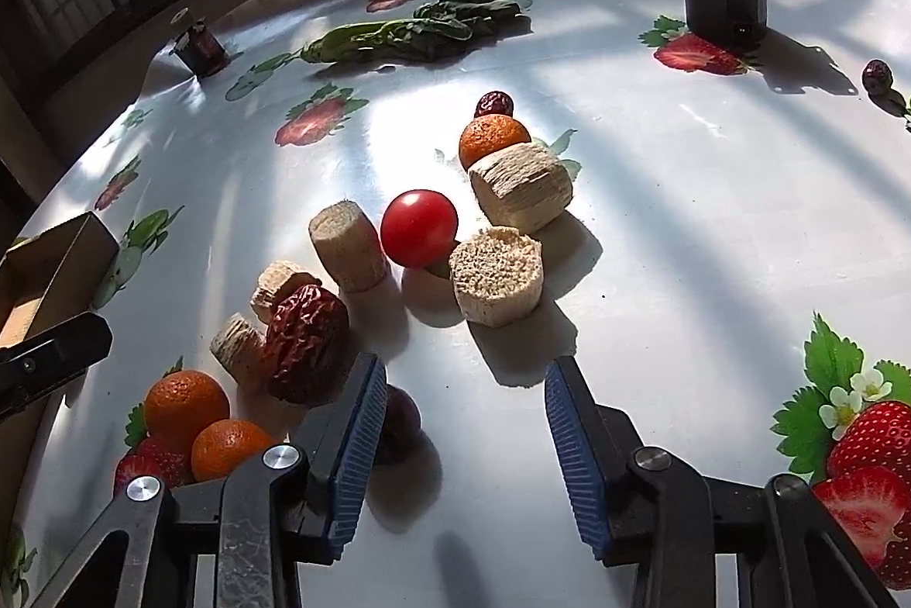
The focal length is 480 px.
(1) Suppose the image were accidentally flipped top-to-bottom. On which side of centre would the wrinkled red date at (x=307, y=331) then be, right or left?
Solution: left
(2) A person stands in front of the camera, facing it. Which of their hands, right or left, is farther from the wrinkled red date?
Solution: left
